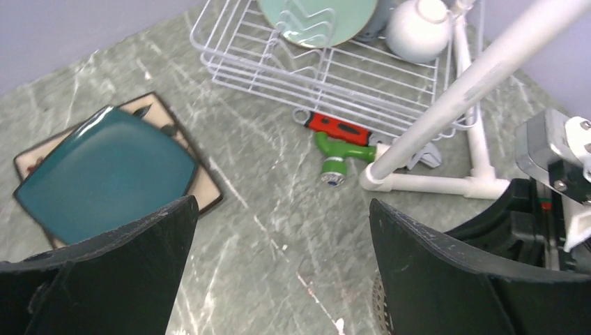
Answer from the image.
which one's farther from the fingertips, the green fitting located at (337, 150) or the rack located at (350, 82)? The rack
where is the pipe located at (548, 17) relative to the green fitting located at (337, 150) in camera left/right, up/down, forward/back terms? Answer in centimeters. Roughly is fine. Right 8 cm, then up 6 cm, then back 29 cm
